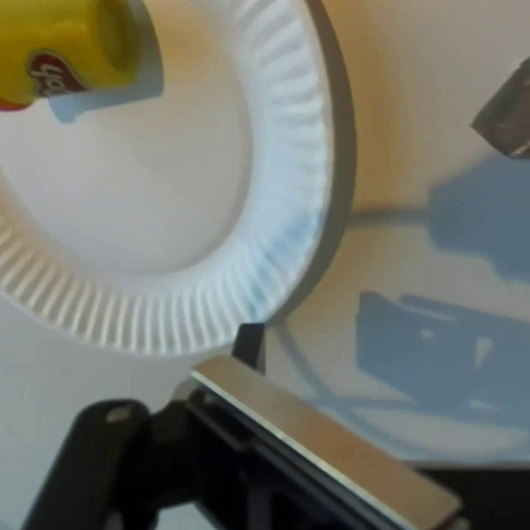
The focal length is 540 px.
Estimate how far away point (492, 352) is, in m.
0.236
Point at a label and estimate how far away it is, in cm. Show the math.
Location: (57, 82)
Endpoints: (53, 52), (59, 94)
Apparent span = sqrt((59 - 53)^2 + (94 - 52)^2) = 42 px
True span: about 1.6 cm
Distance from the camera = focal length * true span / apparent span = 540 * 1.6 / 42 = 20.6 cm
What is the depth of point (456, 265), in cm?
22.3
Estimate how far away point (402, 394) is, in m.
0.262
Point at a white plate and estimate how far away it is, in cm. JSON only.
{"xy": [132, 210], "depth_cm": 25.9}
